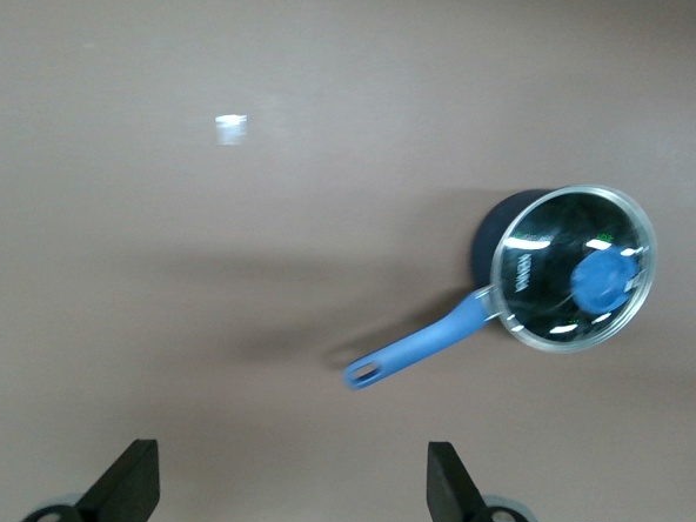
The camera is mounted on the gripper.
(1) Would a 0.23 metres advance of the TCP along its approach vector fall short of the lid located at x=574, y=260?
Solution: Yes.
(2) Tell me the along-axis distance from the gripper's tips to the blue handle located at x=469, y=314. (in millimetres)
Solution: Roughly 303 millimetres.
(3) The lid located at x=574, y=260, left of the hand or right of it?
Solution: Right.
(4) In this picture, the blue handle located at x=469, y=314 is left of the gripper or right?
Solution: Right.
